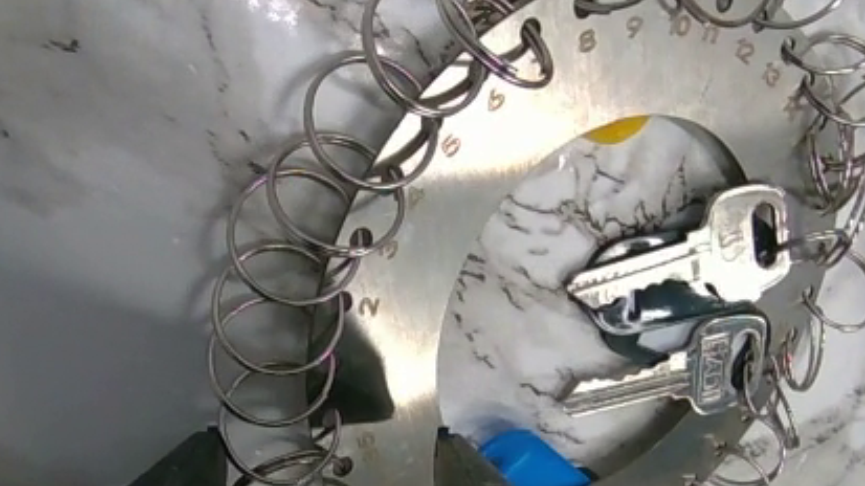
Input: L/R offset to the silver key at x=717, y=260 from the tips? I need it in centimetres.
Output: Right 8.4 cm.
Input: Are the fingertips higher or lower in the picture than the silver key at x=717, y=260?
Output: Lower.
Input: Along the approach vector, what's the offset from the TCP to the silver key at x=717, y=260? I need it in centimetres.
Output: 4.7 cm.
